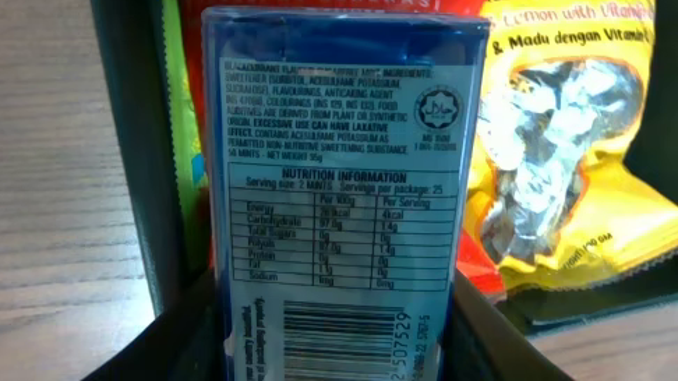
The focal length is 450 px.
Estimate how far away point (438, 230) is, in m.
0.065
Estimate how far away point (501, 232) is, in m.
0.164
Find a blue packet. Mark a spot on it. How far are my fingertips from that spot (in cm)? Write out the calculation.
Where the fingertips would meet: at (322, 290), depth: about 9.5 cm
Blue packet: at (343, 88), depth: about 6.0 cm
Forward = object depth - fingertip depth = 6.0 - 9.5 = -3.5 cm
Right of the fingertips: about 0.3 cm
Down from the fingertips: about -3.9 cm
Distance = sqrt(forward^2 + right^2 + down^2) = sqrt((-3.5)^2 + 0.3^2 + (-3.9)^2) = 5.2 cm
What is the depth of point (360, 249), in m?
0.067
